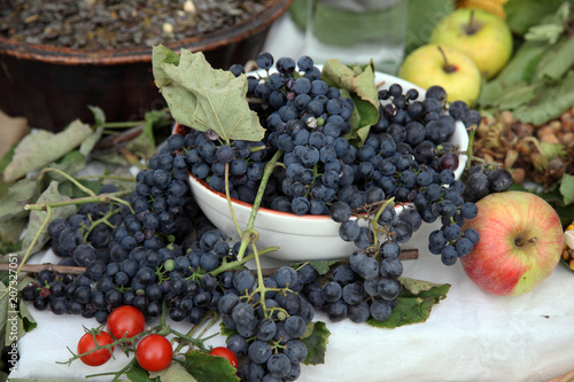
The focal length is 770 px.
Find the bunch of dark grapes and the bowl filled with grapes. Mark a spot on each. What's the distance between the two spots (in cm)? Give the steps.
Bunch of dark grapes: pixel (269, 322), depth: about 51.8 cm
Bowl filled with grapes: pixel (333, 161), depth: about 54.9 cm
Difference across the image: about 11.9 cm
Depth difference = 54.9 - 51.8 = 3.1 cm
Total distance = sqrt(difference across the image^2 + depth difference^2) = sqrt(11.9^2 + 3.1^2) = 12.3 cm
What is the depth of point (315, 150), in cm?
54.3
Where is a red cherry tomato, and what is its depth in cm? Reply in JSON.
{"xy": [125, 321], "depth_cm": 55.7}
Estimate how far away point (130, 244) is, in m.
0.590
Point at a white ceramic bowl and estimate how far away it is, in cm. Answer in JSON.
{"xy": [304, 226], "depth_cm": 55.8}
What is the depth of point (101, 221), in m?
0.623
